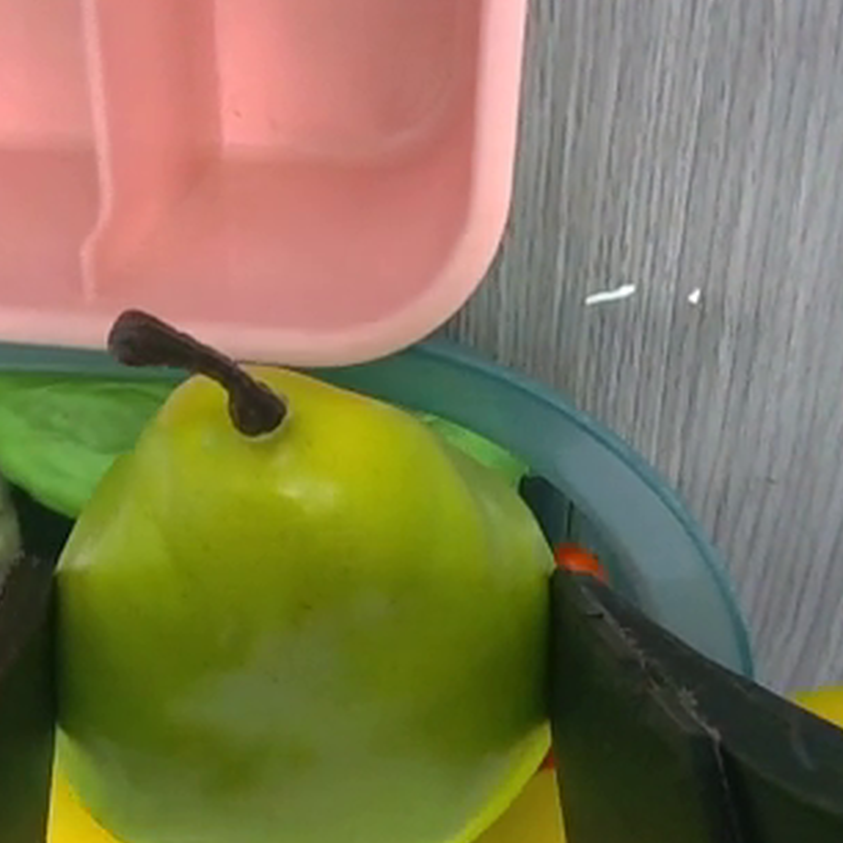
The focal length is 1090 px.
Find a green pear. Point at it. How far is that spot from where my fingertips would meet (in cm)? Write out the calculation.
Where the fingertips would meet: pixel (311, 593), depth ≈ 14.9 cm
Green pear: pixel (307, 590), depth ≈ 11.5 cm
Forward = object depth − fingertip depth = 11.5 − 14.9 = -3.4 cm
Right of the fingertips ≈ 0.0 cm
Down from the fingertips ≈ -0.4 cm
Distance = √(forward² + right² + down²) = √((-3.4)² + 0.0² + (-0.4)²) = 3.4 cm
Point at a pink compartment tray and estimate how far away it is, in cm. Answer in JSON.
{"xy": [92, 56], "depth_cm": 16.2}
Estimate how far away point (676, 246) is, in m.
0.227
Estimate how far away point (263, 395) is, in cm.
11.3
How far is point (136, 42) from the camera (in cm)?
17.9
